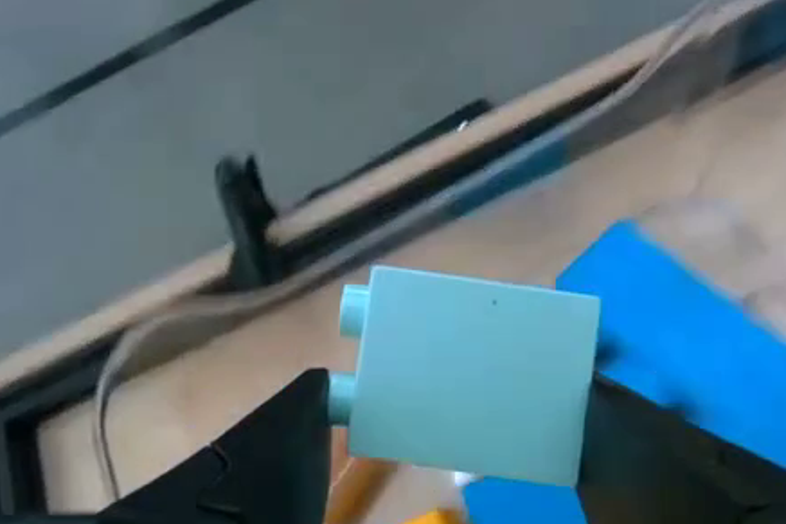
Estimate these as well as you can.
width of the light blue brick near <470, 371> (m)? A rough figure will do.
0.04m, roughly.
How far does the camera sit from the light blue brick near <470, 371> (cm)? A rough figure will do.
9cm, roughly.
